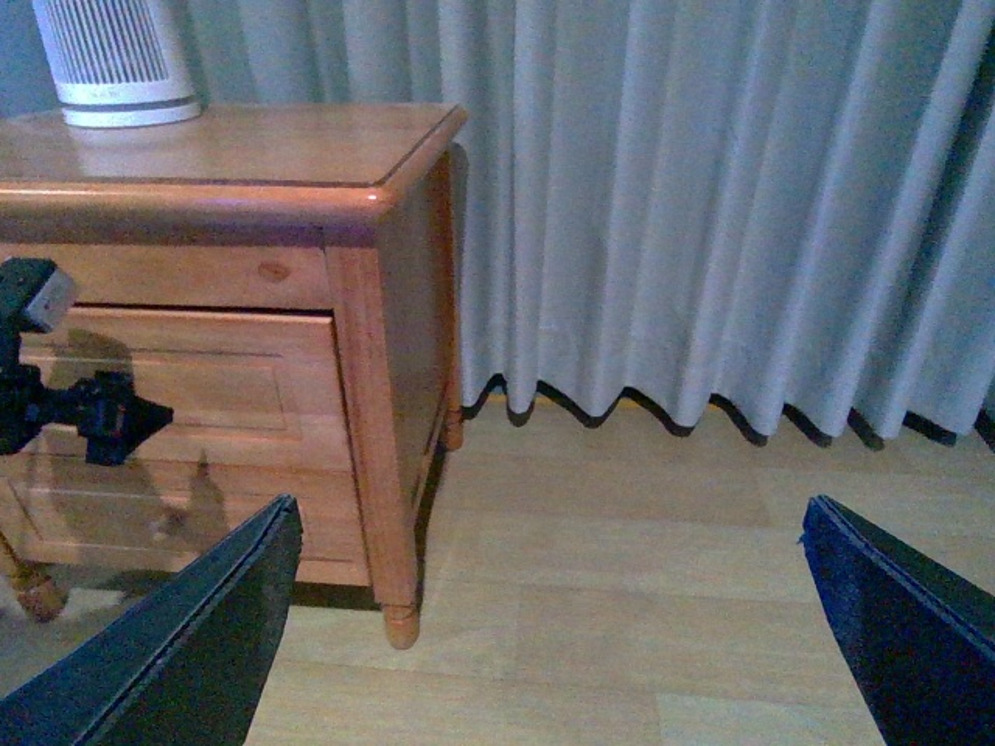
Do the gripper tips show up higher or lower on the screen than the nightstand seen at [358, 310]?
lower
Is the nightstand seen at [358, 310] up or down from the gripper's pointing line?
down
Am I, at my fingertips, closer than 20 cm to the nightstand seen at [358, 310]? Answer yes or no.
no
